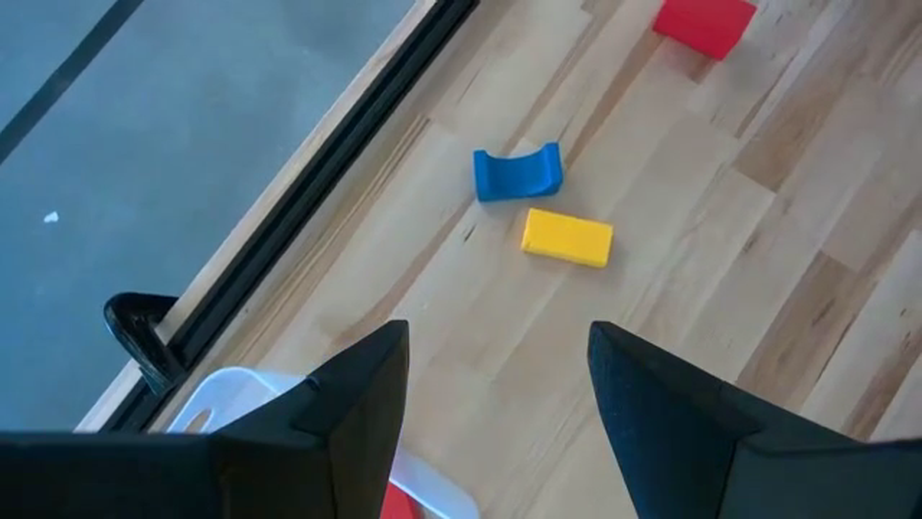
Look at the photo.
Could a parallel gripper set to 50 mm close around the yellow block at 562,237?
yes
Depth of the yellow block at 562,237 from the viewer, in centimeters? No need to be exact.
Approximately 33 cm.
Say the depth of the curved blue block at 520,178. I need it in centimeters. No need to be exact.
Around 35 cm.
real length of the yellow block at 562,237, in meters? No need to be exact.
About 0.06 m.
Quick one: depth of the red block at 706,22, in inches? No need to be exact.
Around 13 in.
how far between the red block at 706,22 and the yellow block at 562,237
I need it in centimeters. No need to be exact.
Straight line: 19 cm.
